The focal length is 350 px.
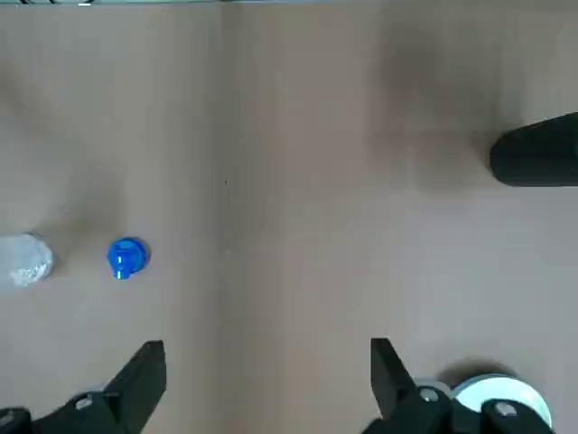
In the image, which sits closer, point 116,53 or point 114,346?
point 116,53

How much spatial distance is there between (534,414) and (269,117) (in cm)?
56.0

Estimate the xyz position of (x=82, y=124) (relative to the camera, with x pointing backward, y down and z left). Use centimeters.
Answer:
(-59.9, -16.3, 35.8)

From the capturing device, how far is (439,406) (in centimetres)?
9.1

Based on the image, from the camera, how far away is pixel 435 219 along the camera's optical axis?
605 millimetres

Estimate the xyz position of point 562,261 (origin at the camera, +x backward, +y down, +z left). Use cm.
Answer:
(-60.7, 7.6, -47.6)

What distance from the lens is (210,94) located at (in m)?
0.593

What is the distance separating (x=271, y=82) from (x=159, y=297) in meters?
0.423

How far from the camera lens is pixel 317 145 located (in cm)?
59.7

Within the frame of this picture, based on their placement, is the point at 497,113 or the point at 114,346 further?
the point at 114,346

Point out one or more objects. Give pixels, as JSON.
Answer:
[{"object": "pale plate", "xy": [496, 394]}]

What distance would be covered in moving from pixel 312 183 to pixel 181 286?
0.293 metres

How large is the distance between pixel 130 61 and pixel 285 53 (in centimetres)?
26.5

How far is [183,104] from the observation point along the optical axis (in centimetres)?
59.5

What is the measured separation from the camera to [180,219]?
61.0cm

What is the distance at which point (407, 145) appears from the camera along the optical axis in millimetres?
595

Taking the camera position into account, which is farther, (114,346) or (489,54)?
(114,346)

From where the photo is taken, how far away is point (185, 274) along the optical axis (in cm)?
61.7
